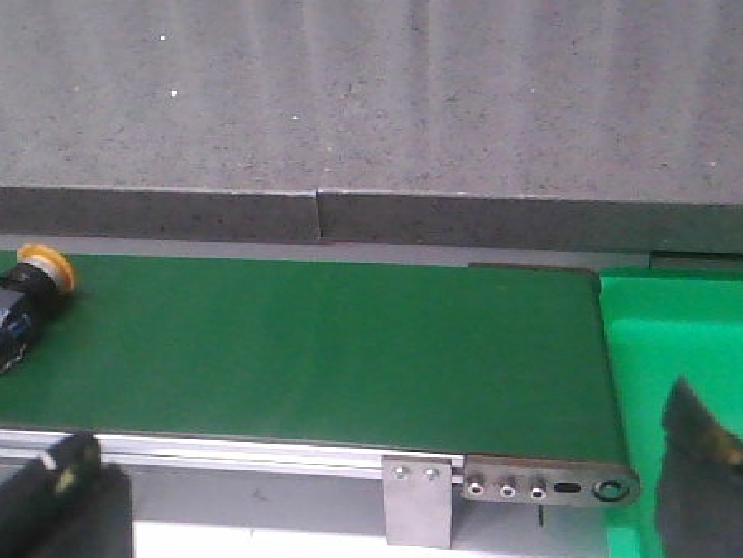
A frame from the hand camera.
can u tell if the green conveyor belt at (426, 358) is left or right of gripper right
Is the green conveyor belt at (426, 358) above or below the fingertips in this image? above
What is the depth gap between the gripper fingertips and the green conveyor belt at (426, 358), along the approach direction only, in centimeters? approx. 29.7 centimeters
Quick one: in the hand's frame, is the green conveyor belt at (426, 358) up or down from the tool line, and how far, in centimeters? down 13.4 centimeters
